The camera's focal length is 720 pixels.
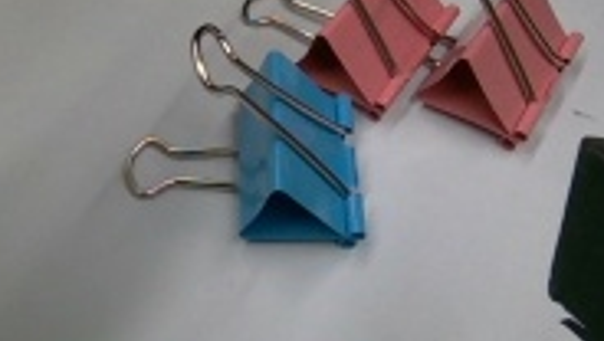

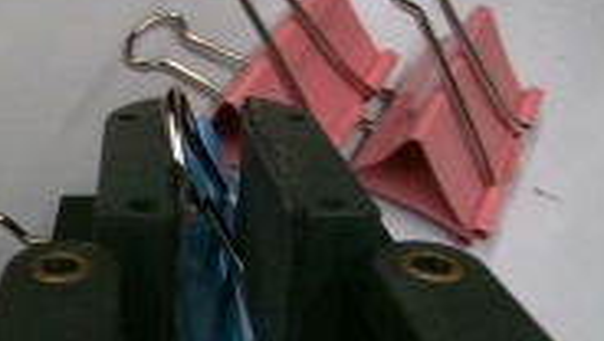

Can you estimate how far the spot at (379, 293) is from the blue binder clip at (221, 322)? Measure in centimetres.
The direct distance between the blue binder clip at (221, 322) and the spot at (379, 293) works out to 2.6 cm.

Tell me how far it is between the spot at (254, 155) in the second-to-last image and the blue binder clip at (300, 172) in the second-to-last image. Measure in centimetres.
The spot at (254, 155) in the second-to-last image and the blue binder clip at (300, 172) in the second-to-last image are 1.3 cm apart.

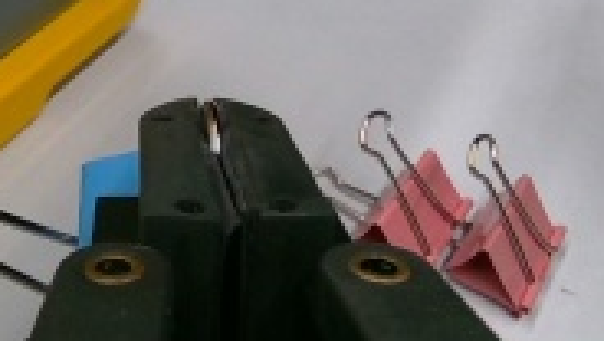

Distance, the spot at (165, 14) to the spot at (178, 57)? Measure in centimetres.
The segment joining the spot at (165, 14) and the spot at (178, 57) has a length of 3.4 cm.

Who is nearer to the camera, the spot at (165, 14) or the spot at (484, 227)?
Comparing the spot at (165, 14) and the spot at (484, 227), the smaller distance from the camera belongs to the spot at (484, 227).

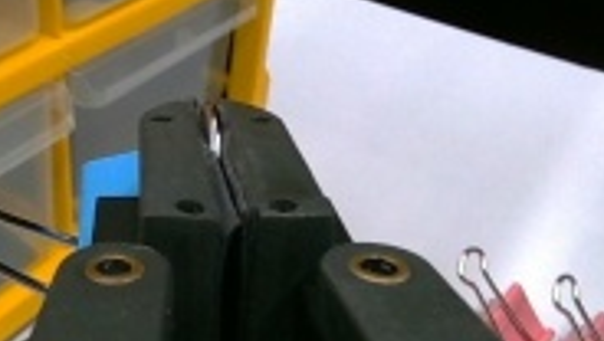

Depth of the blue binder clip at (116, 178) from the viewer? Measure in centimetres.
The distance between the camera and the blue binder clip at (116, 178) comes out to 11.7 cm.

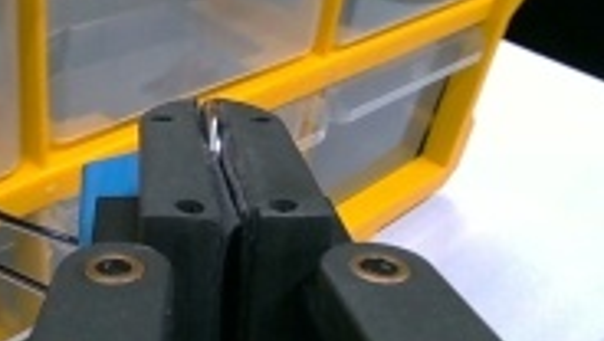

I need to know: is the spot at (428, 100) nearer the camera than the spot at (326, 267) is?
Nope.

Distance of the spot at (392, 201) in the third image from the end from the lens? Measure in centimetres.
The spot at (392, 201) in the third image from the end sits 24.5 cm from the camera.

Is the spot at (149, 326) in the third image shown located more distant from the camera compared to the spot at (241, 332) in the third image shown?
Nope.

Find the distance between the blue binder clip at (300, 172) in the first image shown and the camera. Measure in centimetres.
The estimated depth of the blue binder clip at (300, 172) in the first image shown from the camera is 15.9 cm.

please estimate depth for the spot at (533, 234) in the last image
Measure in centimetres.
Looking through the camera, the spot at (533, 234) in the last image is about 41.4 cm away.

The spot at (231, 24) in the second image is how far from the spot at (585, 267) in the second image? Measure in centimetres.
A straight line from the spot at (585, 267) in the second image to the spot at (231, 24) in the second image would be 9.1 cm long.

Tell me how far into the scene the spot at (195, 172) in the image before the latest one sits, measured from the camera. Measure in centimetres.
The spot at (195, 172) in the image before the latest one is at a depth of 9.6 cm.

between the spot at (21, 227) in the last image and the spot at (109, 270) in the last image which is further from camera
Of the spot at (21, 227) in the last image and the spot at (109, 270) in the last image, the one with the larger depth is the spot at (21, 227) in the last image.

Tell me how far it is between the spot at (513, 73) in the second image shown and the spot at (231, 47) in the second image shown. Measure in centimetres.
The distance from the spot at (513, 73) in the second image shown to the spot at (231, 47) in the second image shown is 6.2 cm.

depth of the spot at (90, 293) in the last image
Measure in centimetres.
The spot at (90, 293) in the last image lies at roughly 7.0 cm from the camera.

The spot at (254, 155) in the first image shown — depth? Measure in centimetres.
The depth of the spot at (254, 155) in the first image shown is 16.6 cm.

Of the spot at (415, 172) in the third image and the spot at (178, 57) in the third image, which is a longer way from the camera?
In terms of distance to the camera, between the spot at (415, 172) in the third image and the spot at (178, 57) in the third image the larger belongs to the spot at (178, 57) in the third image.

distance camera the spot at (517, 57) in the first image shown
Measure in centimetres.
Along the camera's viewing axis, the spot at (517, 57) in the first image shown is 18.9 cm out.

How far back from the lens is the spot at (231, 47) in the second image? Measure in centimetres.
From the lens, the spot at (231, 47) in the second image is about 16.7 cm away.

